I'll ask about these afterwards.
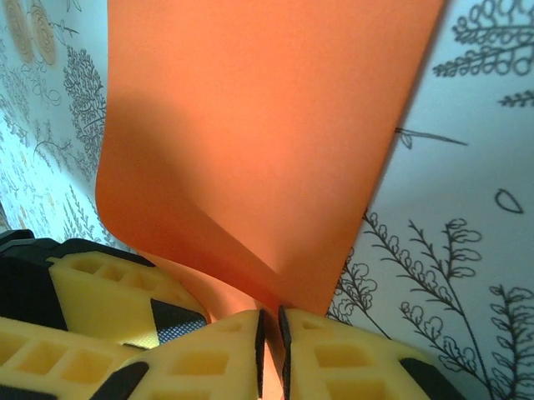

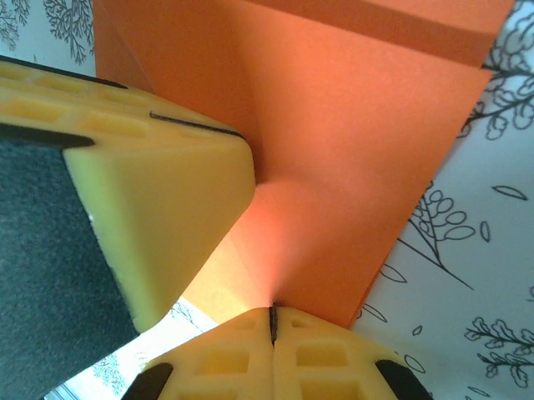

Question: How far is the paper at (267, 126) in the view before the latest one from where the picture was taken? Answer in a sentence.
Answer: By my estimate, the paper at (267, 126) in the view before the latest one is 76 millimetres from the camera.

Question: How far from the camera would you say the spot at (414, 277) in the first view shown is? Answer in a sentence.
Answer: Seen from the camera, the spot at (414, 277) in the first view shown lies at a depth of 62 millimetres.

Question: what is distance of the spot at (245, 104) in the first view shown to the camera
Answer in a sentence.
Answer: The distance from the camera to the spot at (245, 104) in the first view shown is 79 millimetres.

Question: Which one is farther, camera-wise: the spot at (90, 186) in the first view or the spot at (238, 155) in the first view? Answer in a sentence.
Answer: Of the spot at (90, 186) in the first view and the spot at (238, 155) in the first view, the camera is farther from the spot at (90, 186) in the first view.

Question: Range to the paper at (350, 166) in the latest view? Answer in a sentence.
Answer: The image puts the paper at (350, 166) in the latest view at a depth of 66 millimetres.

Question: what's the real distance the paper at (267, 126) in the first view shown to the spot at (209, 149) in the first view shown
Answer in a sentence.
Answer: The actual distance between the paper at (267, 126) in the first view shown and the spot at (209, 149) in the first view shown is close to 24 millimetres.

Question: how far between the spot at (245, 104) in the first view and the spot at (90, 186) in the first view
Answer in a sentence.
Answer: The 3D distance between the spot at (245, 104) in the first view and the spot at (90, 186) in the first view comes to 139 millimetres.

